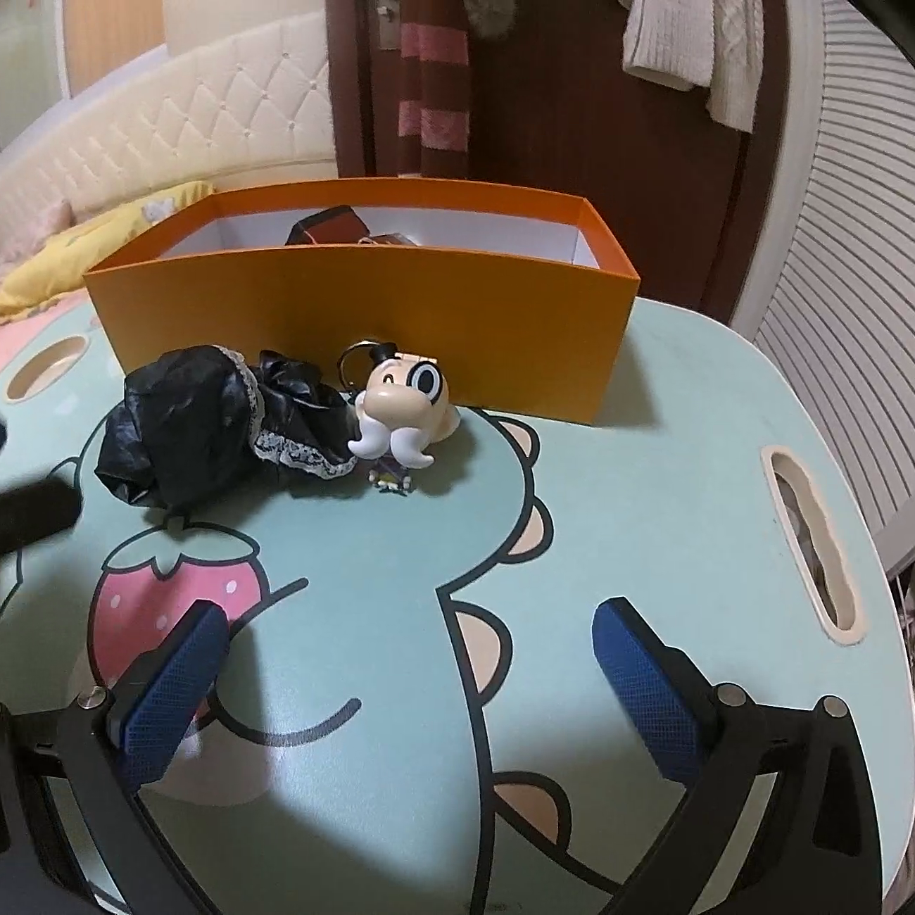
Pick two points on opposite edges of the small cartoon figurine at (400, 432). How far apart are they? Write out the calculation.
Actual size ≈ 4.6 cm
Edges: (384, 490), (423, 358)
Apparent size = √((423 − 384)² + (490 − 358)²) = 138 px
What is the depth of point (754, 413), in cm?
17.8
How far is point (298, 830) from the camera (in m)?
0.078
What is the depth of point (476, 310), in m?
0.141
